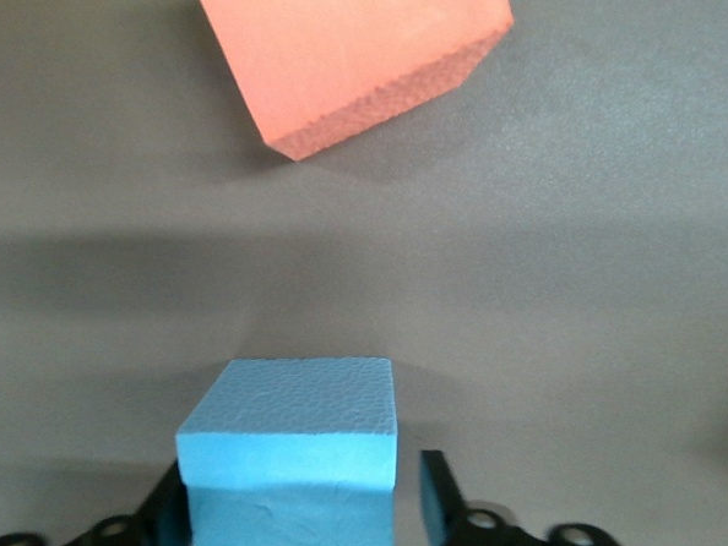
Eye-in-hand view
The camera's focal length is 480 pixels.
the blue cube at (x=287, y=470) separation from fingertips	4.6 centimeters
